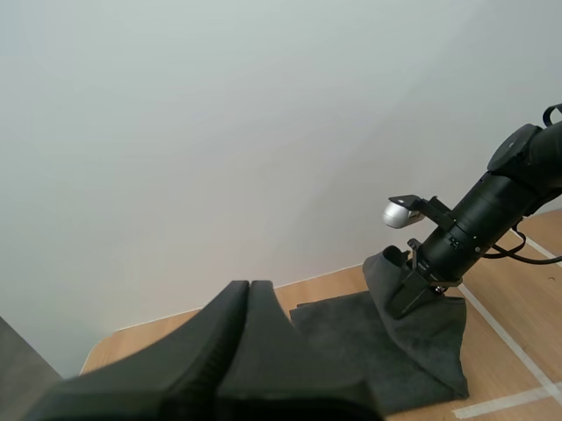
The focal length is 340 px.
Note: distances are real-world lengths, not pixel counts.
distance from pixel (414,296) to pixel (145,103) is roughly 16.7 inches
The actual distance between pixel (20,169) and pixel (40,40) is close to 7.3 inches.
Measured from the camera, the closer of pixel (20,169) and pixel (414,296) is pixel (414,296).
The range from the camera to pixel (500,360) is 17.2 inches.
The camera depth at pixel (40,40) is 16.0 inches.
